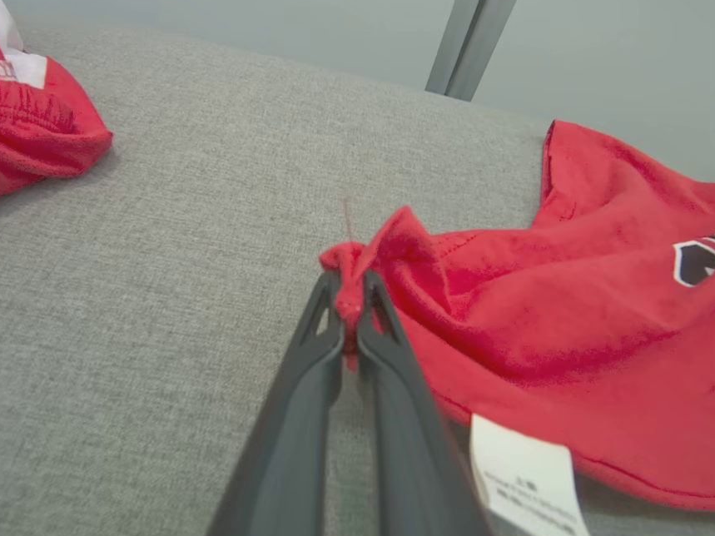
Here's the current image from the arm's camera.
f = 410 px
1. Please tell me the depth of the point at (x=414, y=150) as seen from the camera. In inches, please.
Around 9.6 inches.
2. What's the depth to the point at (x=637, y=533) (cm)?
Around 12.8 centimetres.
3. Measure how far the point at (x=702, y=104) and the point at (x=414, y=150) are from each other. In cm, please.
Around 65.1 centimetres.
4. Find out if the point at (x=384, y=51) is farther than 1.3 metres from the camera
No.
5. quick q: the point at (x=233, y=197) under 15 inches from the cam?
Yes.
